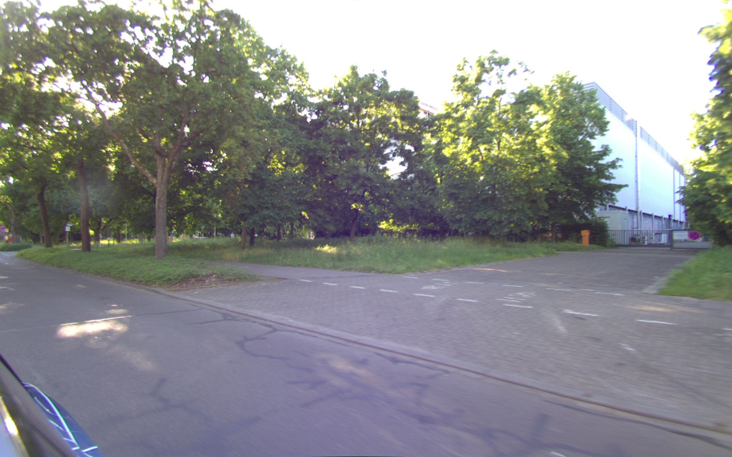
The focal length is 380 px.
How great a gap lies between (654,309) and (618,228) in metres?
30.0

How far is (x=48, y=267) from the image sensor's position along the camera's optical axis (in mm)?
20828

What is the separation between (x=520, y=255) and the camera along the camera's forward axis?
1874cm

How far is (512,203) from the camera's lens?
20422 mm

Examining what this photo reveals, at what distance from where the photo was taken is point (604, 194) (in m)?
25.4

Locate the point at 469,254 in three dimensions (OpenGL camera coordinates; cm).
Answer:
(496, -120, -1719)

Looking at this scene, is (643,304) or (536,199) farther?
(536,199)

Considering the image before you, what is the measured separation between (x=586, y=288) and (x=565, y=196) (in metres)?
20.1

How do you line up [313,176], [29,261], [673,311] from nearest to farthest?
[673,311], [313,176], [29,261]

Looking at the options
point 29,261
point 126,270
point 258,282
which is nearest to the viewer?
point 258,282

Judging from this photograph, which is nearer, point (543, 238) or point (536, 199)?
point (536, 199)

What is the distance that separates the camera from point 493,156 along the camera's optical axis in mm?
20812

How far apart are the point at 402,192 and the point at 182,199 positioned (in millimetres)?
20402

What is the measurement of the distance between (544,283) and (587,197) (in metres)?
19.5

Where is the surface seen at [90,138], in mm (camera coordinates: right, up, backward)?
(-11793, 3786, -16607)

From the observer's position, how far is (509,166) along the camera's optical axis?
2061cm

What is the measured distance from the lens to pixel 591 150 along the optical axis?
24.0 meters

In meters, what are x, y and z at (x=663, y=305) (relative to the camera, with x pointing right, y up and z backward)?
(5.34, -1.33, -6.70)

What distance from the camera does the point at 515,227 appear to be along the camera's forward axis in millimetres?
20720

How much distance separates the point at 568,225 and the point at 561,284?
909 inches

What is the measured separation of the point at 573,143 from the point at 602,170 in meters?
2.58

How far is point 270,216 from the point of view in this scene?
18.4m

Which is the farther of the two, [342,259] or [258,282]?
[342,259]
